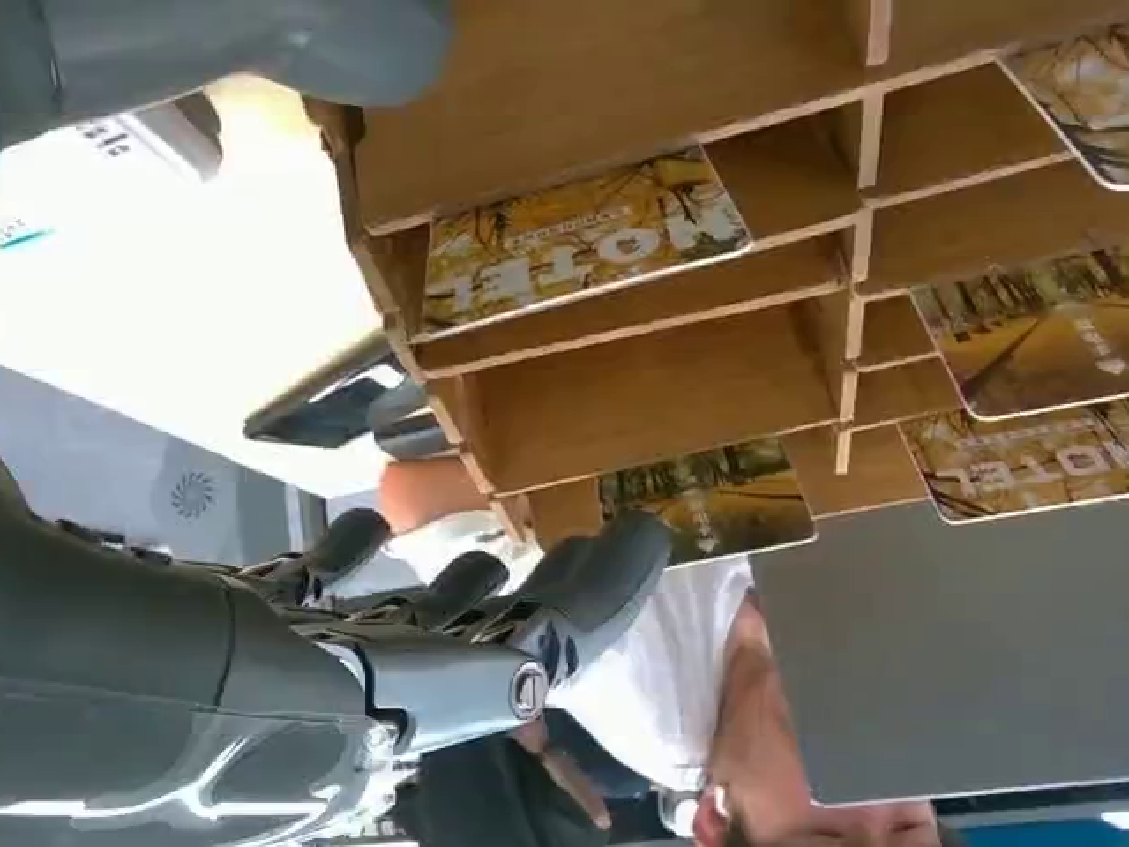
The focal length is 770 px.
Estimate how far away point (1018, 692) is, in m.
0.336
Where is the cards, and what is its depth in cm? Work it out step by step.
Position in the image: (584, 235)
Edges: (426, 275), (729, 197)
Apparent span = sqrt((729 - 426)^2 + (275 - 197)^2) = 313 px
Physical span ≈ 5.5 cm
Distance = focal length * physical span / apparent span = 770 * 5.5 / 313 = 13.5 cm
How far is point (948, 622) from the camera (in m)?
0.356
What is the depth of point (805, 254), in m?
0.177
